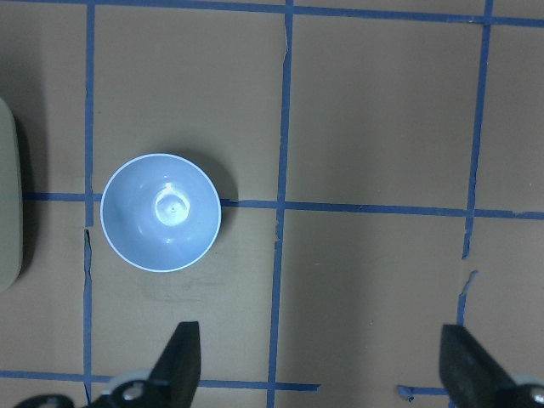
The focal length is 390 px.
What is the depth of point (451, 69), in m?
0.489
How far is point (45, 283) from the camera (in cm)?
51.5
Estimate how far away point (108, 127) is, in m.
0.498
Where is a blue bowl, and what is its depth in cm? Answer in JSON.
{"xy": [159, 206], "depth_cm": 50.0}
